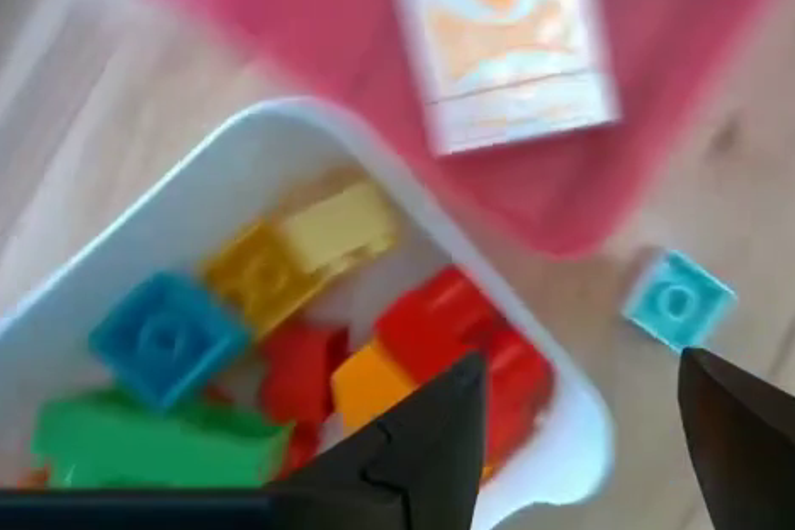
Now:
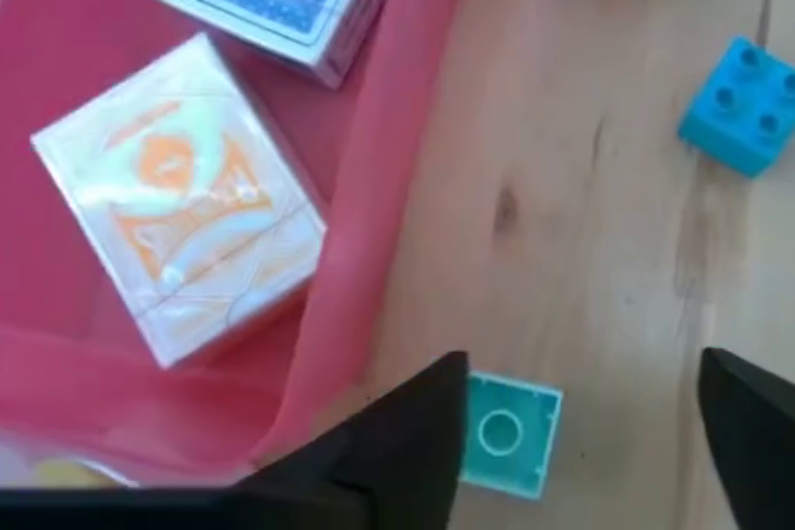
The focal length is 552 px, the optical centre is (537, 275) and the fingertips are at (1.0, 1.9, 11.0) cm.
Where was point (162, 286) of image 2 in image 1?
[460, 85]
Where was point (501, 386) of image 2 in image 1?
[692, 270]
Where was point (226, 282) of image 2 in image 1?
[511, 105]
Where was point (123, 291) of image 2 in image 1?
[429, 76]
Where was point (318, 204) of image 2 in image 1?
[609, 78]
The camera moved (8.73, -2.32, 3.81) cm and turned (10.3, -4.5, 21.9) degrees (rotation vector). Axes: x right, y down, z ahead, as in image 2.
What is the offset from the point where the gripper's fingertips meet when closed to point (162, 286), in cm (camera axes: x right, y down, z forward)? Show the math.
Match in image 1: (460, 85)
Lens distortion: small
With the camera's turn undone = (460, 85) rotated by (-10.3, 4.5, -21.9) degrees = (461, 222)
Disparity in x = 461 - 162 = 299 px
Pixels from centre = 461 - 537 = -76 px
Depth = (focal length · move right - pixels from centre · move ahead) / disparity = (552 · 8.73 - (-76) · 3.81) / 299 = (4818.96 - (-289.56)) / 299 = 5108.52 / 299 = 17.1 cm
Right of the camera ≈ -11.8 cm
Down from the camera ≈ 0.3 cm
Offset = (right, down, depth) - fingertips = (-11.8, 0.3, 17.1) - (1.0, 1.9, 11.0) = (-12.8, -1.6, 6.1) cm
Between the fingers? no
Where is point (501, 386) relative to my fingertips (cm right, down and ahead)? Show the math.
Match in image 1: (692, 270)
Lens distortion: small
With the camera's turn undone = (692, 270) rotated by (-10.3, 4.5, -21.9) degrees = (745, 301)
Disparity in x = 745 - 501 = 244 px
Pixels from centre = 745 - 537 = 208 px
Depth = (focal length · move right - pixels from centre · move ahead) / disparity = (552 · 8.73 - 208 · 3.81) / 244 = (4818.96 - 792.48) / 244 = 4026.48 / 244 = 16.5 cm
Right of the camera = (x - centre x) · depth / focal length = (501 - 537) · 16.5 / 552 = -1.1 cm
Down from the camera = (y - centre y) · depth / focal length = (386 - 275) · 16.5 / 552 = 3.3 cm
Offset = (right, down, depth) - fingertips = (-1.1, 3.3, 16.5) - (1.0, 1.9, 11.0) = (-2.1, 1.4, 5.5) cm
Between the fingers? no
